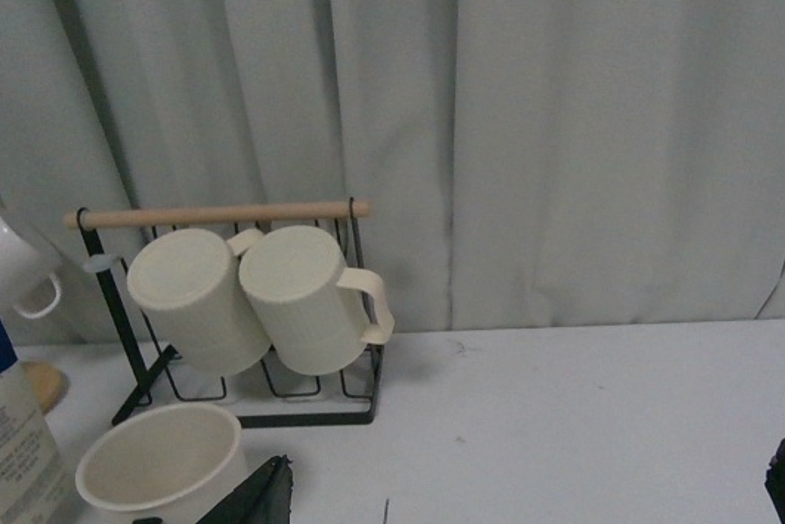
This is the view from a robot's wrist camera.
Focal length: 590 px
Moving the cup toward the small white mug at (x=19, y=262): is that a move to the left or to the right in this view? left
Check this for me: is the cup narrower than 40 mm? Yes or no? No.
